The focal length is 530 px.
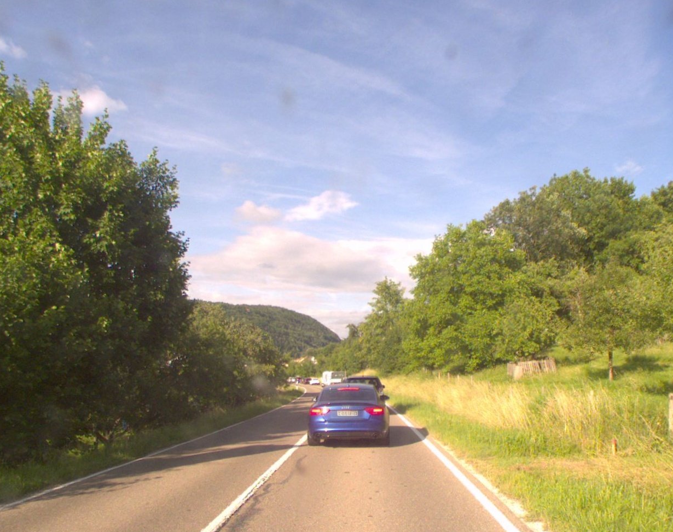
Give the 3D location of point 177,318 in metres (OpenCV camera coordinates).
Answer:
(-4.18, 1.40, 14.13)

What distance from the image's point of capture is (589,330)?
71.6ft

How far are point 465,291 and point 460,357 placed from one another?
601 cm

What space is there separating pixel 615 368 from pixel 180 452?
23546 millimetres

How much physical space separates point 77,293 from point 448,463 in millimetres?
7935

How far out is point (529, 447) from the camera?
32.6 feet

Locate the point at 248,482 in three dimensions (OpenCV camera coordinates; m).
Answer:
(-1.26, 3.05, 7.23)

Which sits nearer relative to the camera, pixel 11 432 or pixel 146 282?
pixel 11 432

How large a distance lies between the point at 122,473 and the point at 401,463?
4.63 meters

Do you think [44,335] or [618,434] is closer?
[44,335]

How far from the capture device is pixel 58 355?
10136 millimetres

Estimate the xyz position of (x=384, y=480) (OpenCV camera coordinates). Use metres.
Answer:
(0.70, 3.03, 7.23)

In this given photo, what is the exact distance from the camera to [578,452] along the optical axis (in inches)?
382

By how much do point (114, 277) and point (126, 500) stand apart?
7.61m

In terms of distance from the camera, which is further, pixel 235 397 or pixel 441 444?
pixel 235 397

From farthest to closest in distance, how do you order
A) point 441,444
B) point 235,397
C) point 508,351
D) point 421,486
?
point 508,351, point 235,397, point 441,444, point 421,486

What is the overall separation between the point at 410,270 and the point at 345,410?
3184cm

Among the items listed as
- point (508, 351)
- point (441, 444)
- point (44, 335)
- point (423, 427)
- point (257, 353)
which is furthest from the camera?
point (257, 353)

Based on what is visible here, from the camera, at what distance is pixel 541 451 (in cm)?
995

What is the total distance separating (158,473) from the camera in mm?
8146

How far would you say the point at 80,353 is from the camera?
33.7 ft

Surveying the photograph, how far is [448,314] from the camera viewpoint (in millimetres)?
37320

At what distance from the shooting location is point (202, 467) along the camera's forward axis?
28.1ft
